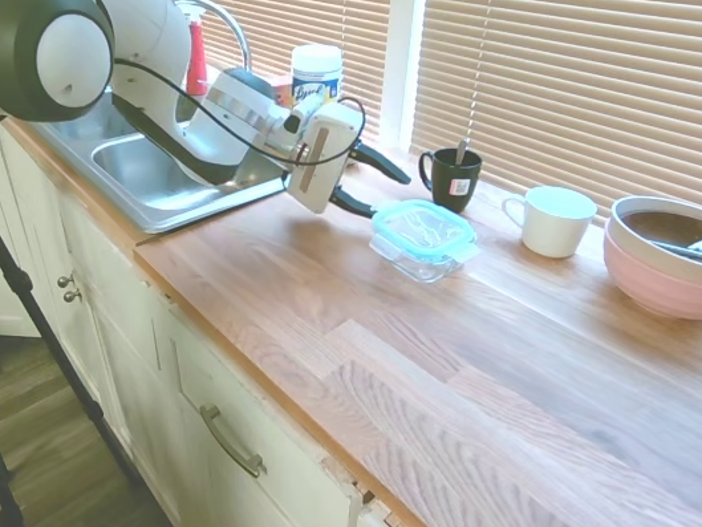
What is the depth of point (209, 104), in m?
0.753
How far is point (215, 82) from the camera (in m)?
0.759
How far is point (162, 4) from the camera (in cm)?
57.0
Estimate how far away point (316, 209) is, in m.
0.893
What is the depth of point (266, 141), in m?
0.830
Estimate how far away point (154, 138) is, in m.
0.662
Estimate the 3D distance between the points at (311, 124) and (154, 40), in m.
0.292
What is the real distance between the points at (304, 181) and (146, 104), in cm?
33.1
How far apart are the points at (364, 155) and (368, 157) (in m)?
0.007
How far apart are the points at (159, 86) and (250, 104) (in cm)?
16.7
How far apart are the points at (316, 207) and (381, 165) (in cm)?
15.4
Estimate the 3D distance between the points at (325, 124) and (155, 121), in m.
0.259
